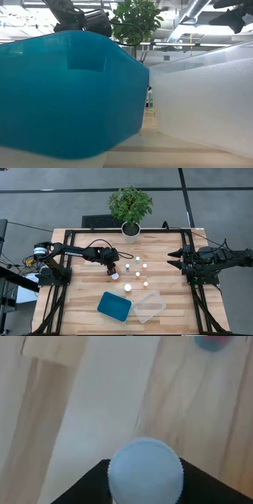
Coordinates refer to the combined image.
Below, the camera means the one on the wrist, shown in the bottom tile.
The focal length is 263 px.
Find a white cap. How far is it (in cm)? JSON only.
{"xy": [147, 477], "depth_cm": 9.0}
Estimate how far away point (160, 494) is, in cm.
8.9
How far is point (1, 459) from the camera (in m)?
0.16
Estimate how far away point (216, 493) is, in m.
0.07
